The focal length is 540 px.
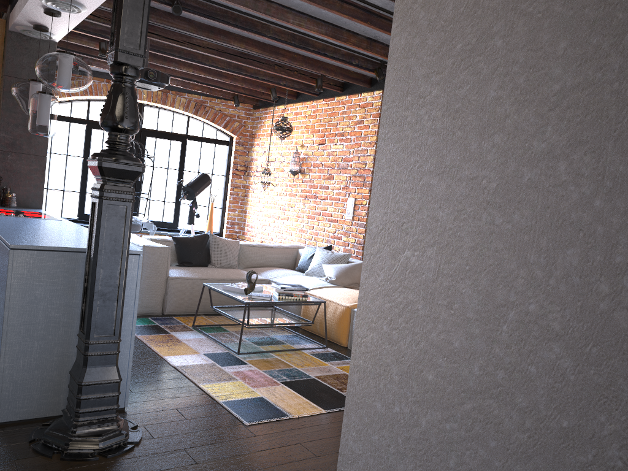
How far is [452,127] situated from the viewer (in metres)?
0.72

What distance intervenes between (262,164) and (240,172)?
1.72 feet

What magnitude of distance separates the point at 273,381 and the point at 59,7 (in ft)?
10.1

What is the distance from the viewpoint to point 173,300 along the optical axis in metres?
5.10

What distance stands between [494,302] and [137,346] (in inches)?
147

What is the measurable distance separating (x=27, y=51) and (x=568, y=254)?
5519 millimetres

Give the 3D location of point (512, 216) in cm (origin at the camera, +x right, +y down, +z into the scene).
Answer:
(23, -3, 64)

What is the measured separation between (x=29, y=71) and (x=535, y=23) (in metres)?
5.37

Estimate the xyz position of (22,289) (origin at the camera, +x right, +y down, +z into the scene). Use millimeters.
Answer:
(-1336, 230, 2491)

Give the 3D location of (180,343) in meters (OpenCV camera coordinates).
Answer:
(-1.02, 0.80, 4.17)

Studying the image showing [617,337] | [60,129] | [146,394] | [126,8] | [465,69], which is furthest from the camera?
[60,129]

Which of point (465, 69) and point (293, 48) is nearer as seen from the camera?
point (465, 69)

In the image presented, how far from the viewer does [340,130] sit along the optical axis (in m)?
6.74

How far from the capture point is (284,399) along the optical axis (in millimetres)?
3246

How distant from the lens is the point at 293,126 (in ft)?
24.9

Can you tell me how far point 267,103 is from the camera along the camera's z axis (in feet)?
26.7

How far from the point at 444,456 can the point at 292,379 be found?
302 centimetres

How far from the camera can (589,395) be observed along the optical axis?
0.55 m

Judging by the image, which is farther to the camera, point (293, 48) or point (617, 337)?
point (293, 48)

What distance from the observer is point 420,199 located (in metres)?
0.76

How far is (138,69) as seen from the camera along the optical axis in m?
2.39

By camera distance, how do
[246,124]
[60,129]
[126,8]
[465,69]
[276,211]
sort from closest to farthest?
1. [465,69]
2. [126,8]
3. [276,211]
4. [246,124]
5. [60,129]

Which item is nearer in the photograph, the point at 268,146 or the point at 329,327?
the point at 329,327
